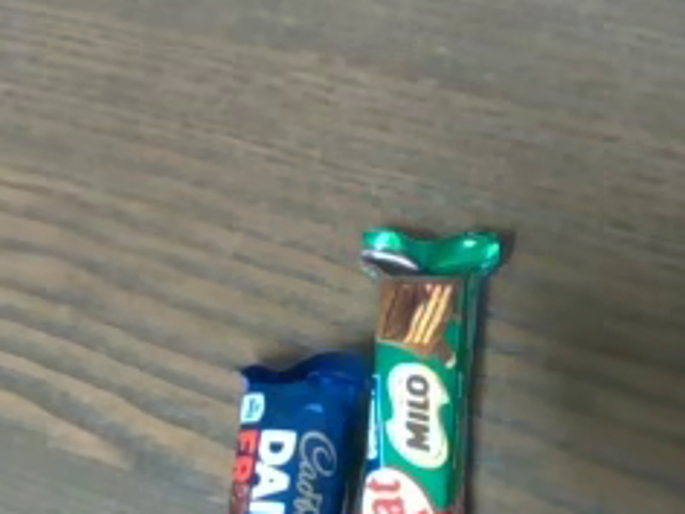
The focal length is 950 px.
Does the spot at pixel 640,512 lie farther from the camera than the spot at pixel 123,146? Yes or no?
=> No.
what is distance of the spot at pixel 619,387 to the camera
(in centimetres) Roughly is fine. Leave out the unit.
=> 26
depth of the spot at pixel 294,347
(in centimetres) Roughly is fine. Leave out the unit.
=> 28
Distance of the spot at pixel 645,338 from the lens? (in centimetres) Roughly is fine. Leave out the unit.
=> 26
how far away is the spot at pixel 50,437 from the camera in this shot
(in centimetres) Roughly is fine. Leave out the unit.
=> 28
